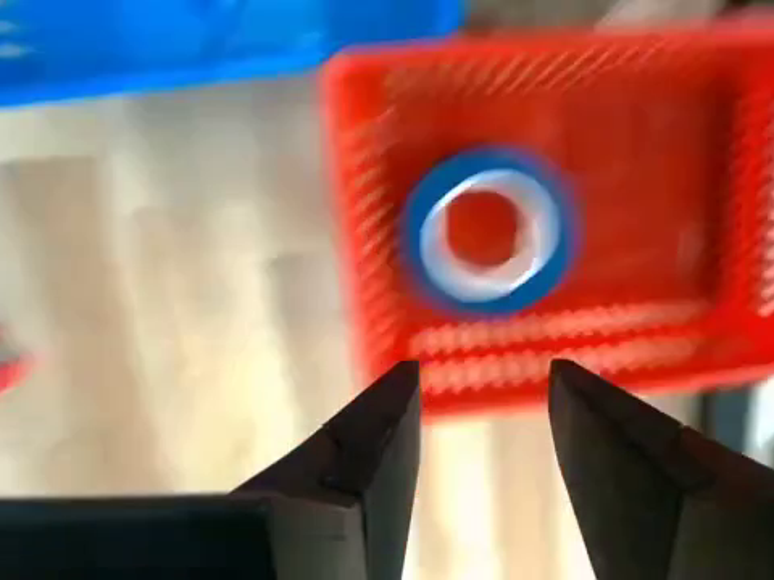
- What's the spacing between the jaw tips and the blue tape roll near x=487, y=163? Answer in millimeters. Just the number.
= 85
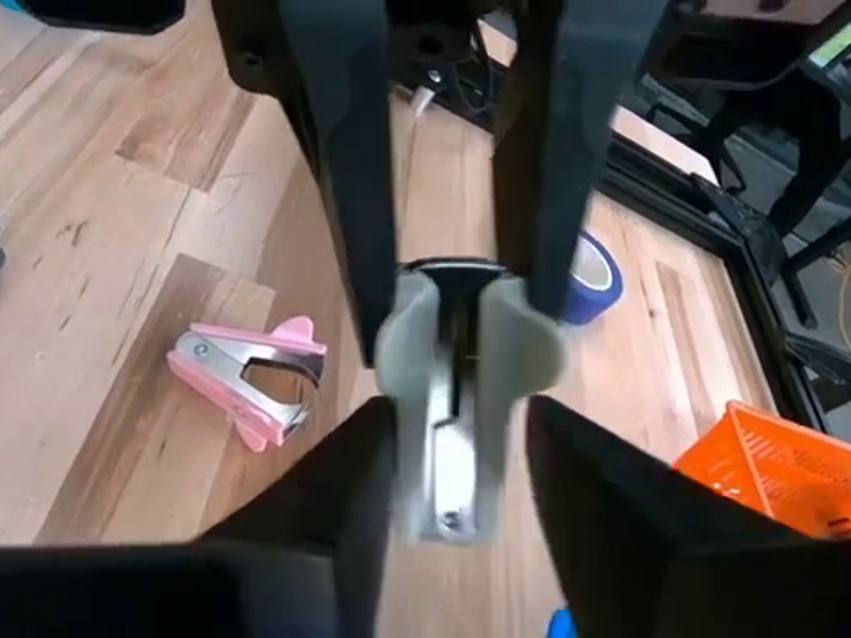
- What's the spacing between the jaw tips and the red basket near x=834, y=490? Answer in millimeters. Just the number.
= 348
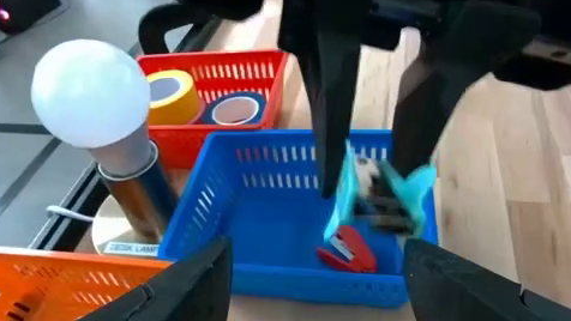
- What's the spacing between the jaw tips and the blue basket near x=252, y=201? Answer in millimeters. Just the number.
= 207
